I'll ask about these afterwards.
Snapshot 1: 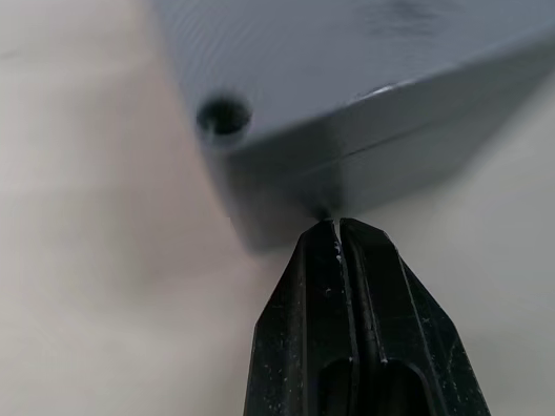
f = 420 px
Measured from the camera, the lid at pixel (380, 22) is 0.059 meters away.
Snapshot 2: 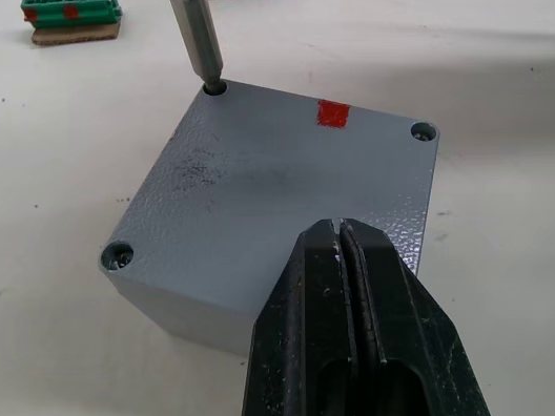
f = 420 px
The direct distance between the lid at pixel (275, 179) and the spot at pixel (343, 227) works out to 0.026 meters.
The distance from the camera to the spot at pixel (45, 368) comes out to 0.138 meters.
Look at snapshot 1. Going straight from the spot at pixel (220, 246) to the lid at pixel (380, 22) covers 0.064 meters.
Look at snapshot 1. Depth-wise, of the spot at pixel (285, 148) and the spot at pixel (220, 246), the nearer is the spot at pixel (285, 148).
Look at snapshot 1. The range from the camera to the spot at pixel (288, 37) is 0.059 meters.
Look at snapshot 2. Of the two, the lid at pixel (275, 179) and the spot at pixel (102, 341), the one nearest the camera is the lid at pixel (275, 179).
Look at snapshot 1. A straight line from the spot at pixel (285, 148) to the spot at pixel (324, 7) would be 0.022 meters long.
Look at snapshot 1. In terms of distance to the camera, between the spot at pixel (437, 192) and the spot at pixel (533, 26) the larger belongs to the spot at pixel (437, 192).
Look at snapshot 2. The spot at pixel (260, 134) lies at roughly 0.119 meters from the camera.
